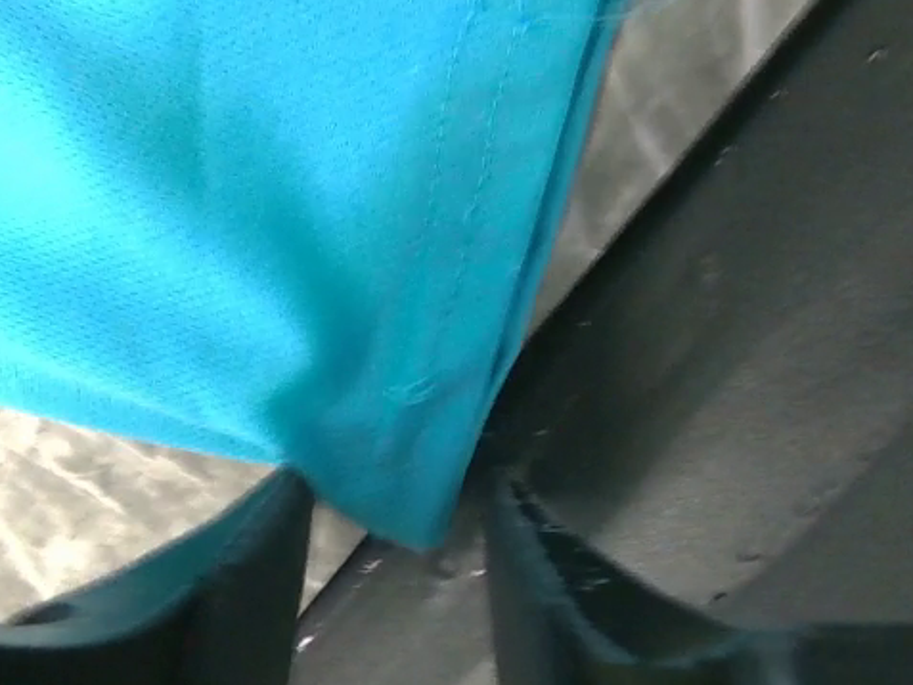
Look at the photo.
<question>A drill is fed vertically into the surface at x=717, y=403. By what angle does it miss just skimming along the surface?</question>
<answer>About 90°.</answer>
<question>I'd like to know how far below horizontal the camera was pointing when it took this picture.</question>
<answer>About 72°.</answer>
